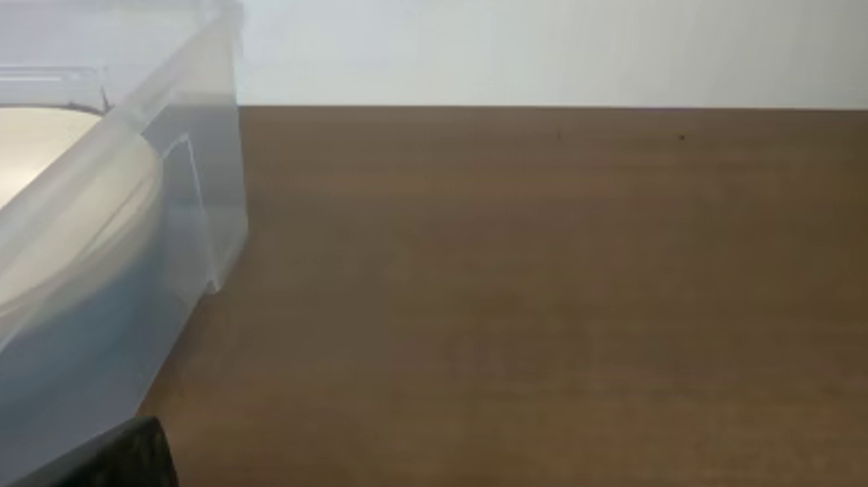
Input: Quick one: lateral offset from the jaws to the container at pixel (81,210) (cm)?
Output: 15.6 cm left to line up with the container.
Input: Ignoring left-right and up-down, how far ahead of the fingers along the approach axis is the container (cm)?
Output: 15.6 cm or so.
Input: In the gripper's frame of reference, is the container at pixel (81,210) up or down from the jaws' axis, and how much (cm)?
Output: Move the gripper 4.4 cm down.
